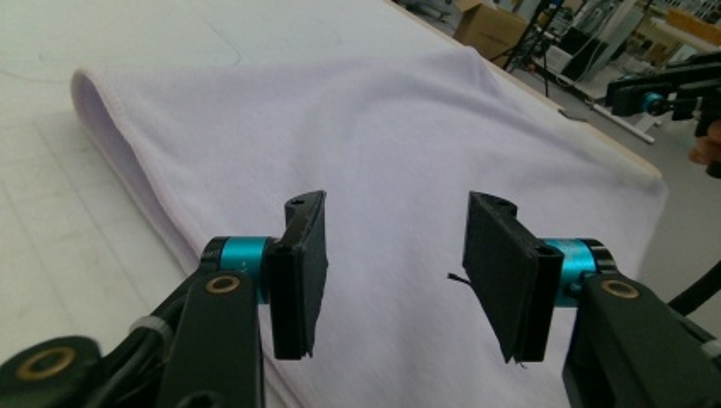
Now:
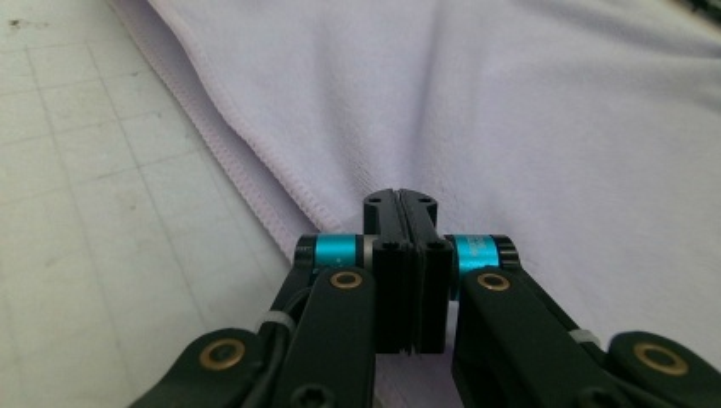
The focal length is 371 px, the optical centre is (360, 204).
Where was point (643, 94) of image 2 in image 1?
[505, 144]
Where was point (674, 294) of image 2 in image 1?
hidden
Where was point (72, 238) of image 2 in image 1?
[42, 292]
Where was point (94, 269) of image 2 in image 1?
[66, 315]
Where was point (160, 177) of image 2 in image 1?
[119, 234]
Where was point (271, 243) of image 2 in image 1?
hidden
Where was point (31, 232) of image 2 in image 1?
[0, 290]
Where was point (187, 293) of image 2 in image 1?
hidden
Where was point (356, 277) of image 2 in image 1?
on the gripper
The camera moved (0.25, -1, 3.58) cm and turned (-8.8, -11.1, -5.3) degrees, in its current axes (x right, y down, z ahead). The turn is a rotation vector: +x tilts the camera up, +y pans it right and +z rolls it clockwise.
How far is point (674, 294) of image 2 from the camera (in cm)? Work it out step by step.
Match in image 1: hidden, so can't triangulate
Depth ≈ 15.0 cm
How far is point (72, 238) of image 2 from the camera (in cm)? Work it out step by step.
Match in image 1: (42, 292)
Lens distortion: small
Without the rotation = (42, 292) rotated by (8.8, 11.1, 5.3) degrees = (151, 204)
Shift in x = 151 - 72 = 79 px
Pixels from centre = 151 - 360 = -209 px
Depth = (focal length · move right - pixels from centre · move ahead) / shift = (371 · 0.25 - (-209) · 3.58) / 79 = (92.75 - (-748.22)) / 79 = 840.97 / 79 = 10.6 cm
